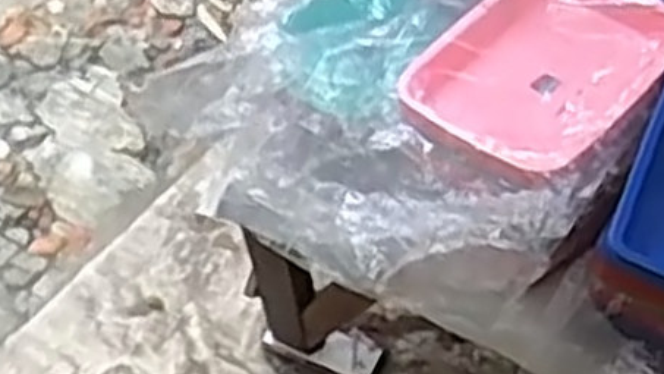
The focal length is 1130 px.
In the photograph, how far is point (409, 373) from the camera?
5.478 feet

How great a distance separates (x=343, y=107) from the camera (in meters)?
1.225

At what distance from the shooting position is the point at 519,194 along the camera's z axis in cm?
109.6

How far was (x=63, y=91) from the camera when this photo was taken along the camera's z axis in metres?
2.039

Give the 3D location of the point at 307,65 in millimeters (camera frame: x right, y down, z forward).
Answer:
(-28, -137, 1270)

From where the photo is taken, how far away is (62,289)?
1.795 meters

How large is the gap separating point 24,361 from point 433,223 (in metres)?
0.859

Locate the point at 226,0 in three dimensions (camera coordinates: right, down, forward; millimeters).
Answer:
(-207, -366, 2223)

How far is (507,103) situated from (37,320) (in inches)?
35.66

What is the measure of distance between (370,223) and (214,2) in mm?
1177

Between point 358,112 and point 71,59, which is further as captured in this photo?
point 71,59

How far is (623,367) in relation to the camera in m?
1.165

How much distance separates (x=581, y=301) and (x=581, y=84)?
233mm

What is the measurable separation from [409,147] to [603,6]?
295 mm

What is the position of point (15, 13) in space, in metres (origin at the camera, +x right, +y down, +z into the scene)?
(-0.609, -0.333, 2.188)

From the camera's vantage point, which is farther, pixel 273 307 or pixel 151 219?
pixel 151 219

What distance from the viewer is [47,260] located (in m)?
1.840

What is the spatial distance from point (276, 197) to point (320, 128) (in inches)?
3.97

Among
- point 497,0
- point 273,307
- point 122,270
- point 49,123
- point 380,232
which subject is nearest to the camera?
point 380,232

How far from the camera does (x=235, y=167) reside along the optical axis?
1.271 meters

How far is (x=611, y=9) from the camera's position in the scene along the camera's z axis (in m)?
1.263

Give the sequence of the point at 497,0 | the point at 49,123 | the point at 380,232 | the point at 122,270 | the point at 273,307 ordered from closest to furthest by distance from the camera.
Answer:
the point at 380,232, the point at 497,0, the point at 273,307, the point at 122,270, the point at 49,123

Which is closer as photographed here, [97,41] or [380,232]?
[380,232]
